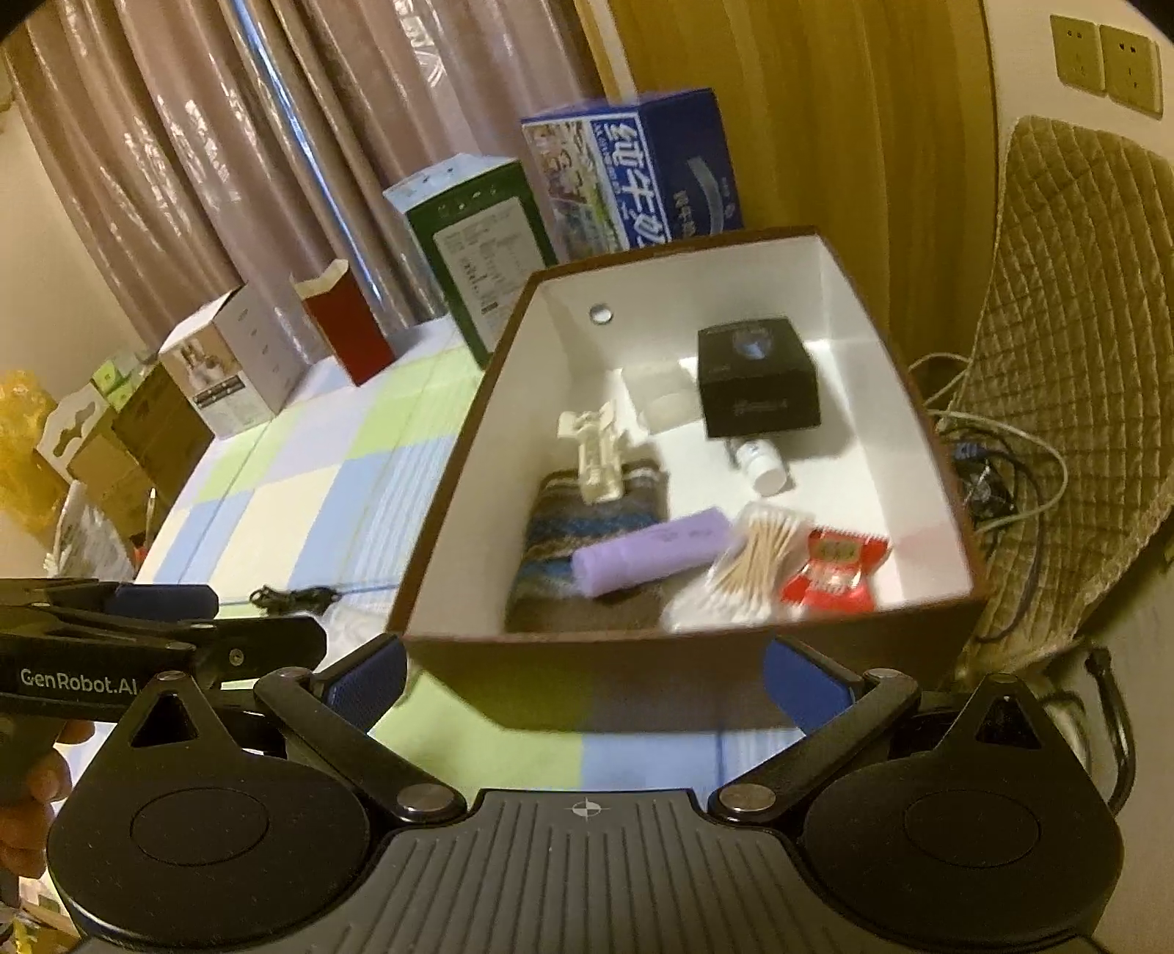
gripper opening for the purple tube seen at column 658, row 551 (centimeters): 3.1
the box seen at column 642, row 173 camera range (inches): 17.0
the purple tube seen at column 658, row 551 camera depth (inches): 12.4
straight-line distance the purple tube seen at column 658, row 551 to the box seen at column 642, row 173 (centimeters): 35.0
